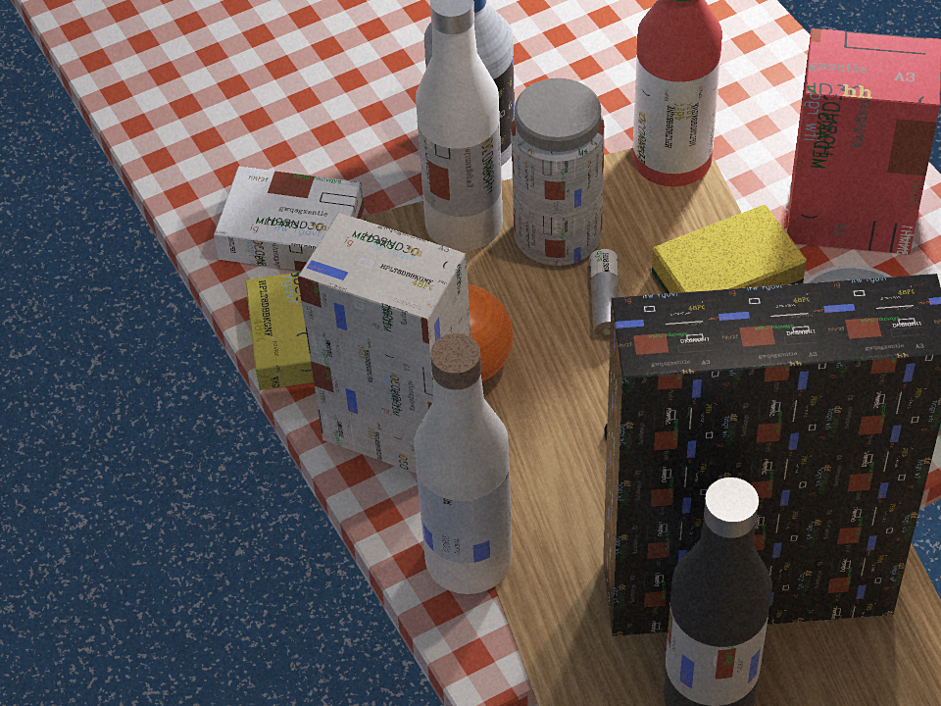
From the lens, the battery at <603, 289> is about 1.6 meters away.
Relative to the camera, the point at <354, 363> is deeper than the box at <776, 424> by 0.2 meters.
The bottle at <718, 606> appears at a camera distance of 1.3 meters.
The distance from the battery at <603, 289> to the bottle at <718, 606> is 0.4 meters.
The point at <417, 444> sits 1.3 meters from the camera.
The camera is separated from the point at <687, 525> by 1.3 meters.
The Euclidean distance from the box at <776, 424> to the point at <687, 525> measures 0.1 meters.
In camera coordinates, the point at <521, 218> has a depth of 1.6 meters.
